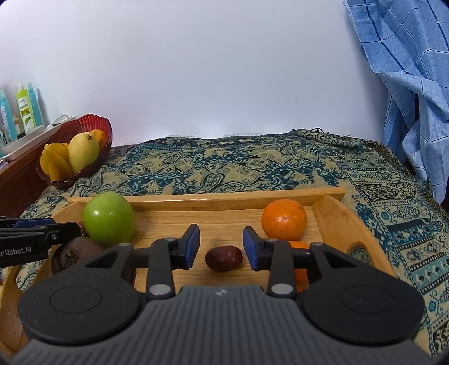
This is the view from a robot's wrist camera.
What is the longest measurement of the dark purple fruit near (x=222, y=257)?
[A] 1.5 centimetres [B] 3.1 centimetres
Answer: [B] 3.1 centimetres
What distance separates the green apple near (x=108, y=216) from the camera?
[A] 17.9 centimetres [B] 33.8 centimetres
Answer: [A] 17.9 centimetres
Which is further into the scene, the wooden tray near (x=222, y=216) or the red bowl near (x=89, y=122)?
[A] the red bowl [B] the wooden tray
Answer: [A] the red bowl
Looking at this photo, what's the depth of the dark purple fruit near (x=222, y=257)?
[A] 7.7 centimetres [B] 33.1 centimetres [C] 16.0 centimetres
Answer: [C] 16.0 centimetres
